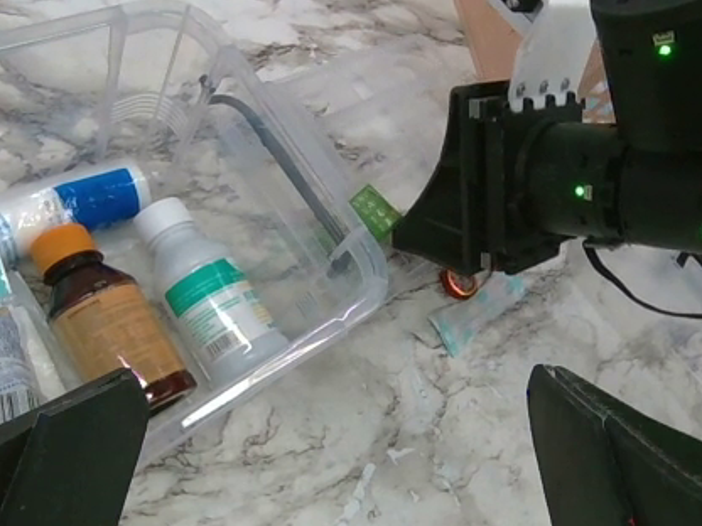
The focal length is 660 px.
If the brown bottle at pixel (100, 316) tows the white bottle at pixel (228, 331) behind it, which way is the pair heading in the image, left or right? Left.
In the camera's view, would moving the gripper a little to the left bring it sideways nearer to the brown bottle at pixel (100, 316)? Yes.
